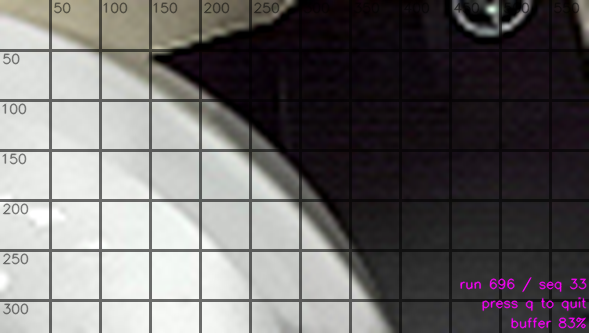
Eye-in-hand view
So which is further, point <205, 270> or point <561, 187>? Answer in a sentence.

Looking at point <205, 270> and point <561, 187>, the one further back is point <561, 187>.

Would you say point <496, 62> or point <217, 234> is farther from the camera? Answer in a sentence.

Of the pair point <496, 62> and point <217, 234>, the one farther out is point <496, 62>.

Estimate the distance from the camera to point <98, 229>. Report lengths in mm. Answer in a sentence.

Point <98, 229> is at a depth of 150 mm.

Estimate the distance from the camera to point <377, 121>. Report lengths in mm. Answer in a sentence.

Point <377, 121> sits 434 mm from the camera.

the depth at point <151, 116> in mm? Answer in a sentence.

From the look of it, point <151, 116> is 110 mm from the camera.

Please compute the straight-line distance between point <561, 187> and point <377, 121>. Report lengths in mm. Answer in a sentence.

A straight line from point <561, 187> to point <377, 121> would be 135 mm long.

